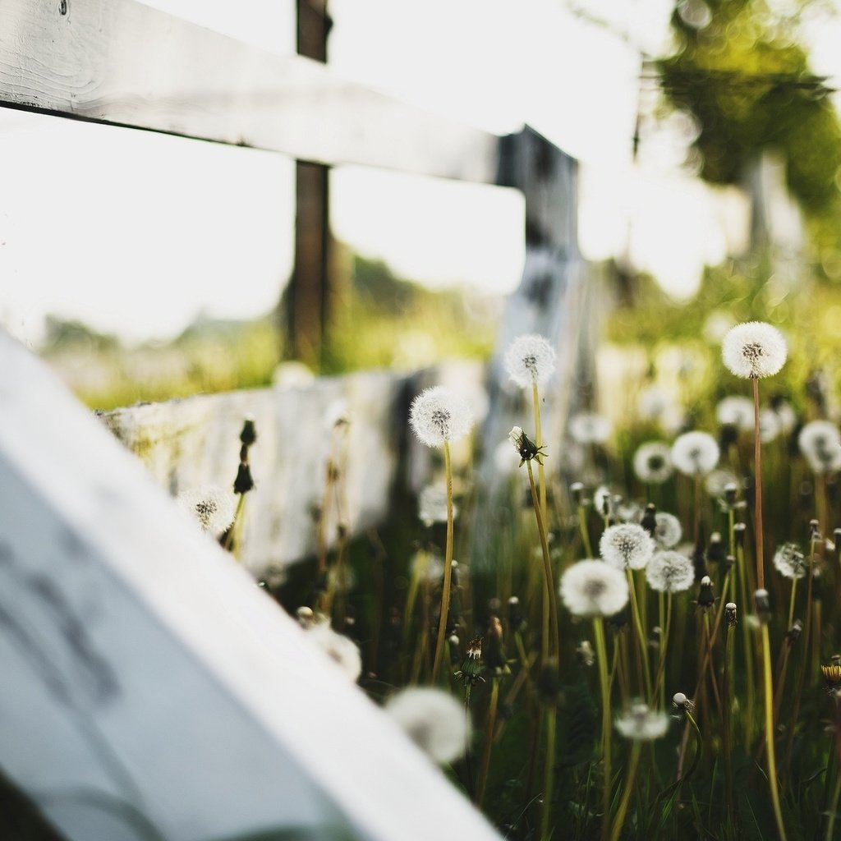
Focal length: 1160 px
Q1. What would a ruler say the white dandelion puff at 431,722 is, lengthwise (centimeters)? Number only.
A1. 4.6

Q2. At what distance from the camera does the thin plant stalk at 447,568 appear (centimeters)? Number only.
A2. 76.7

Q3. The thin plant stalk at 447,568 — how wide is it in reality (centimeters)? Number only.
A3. 0.5

